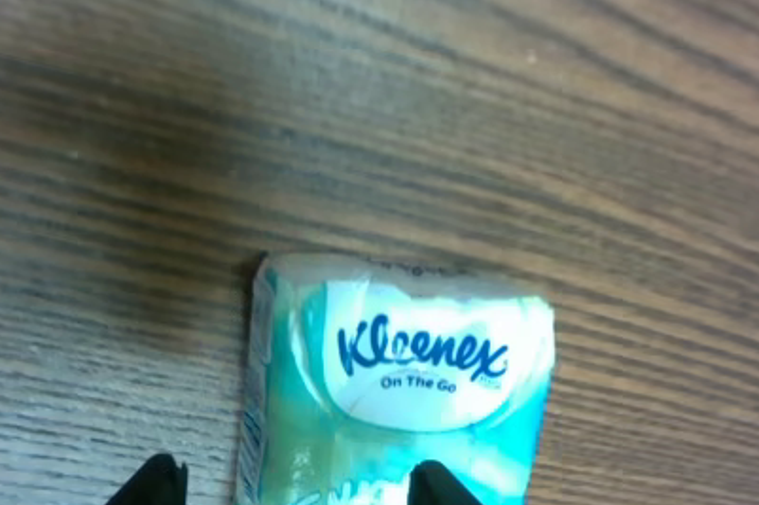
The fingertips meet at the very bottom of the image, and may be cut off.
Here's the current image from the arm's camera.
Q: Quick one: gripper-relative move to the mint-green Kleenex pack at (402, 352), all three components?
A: Getting the fingertips onto the mint-green Kleenex pack at (402, 352) requires moving 0.014 meters to the right, 0.017 meters up and 0.014 meters forward.
